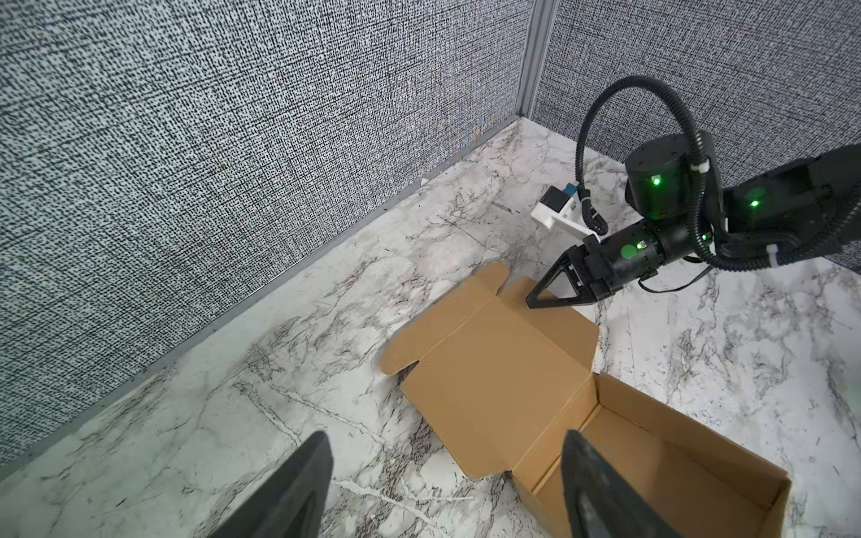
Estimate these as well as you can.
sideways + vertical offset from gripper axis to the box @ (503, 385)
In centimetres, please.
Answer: 6.7 cm to the right, 15.6 cm down.
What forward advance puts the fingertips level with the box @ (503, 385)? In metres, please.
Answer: 0.173 m.
